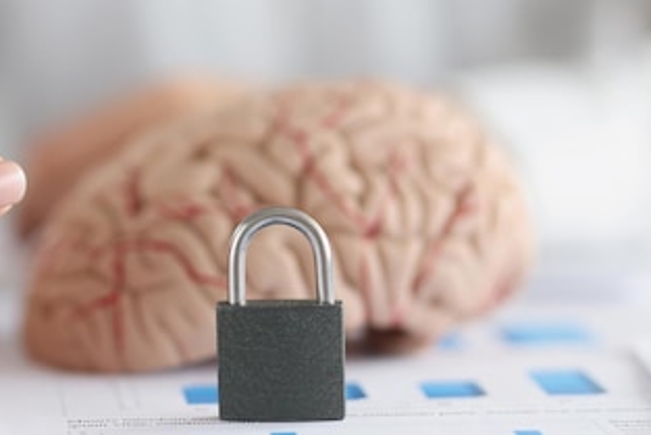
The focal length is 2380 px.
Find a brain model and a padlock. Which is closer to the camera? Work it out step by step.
Brain model: at (306, 161), depth ~ 76.1 cm
Padlock: at (279, 338), depth ~ 64.8 cm
Comparison: 64.8 < 76.1
Answer: padlock
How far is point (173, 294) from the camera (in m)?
0.73
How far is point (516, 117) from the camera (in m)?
1.11
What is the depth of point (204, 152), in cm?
77.6
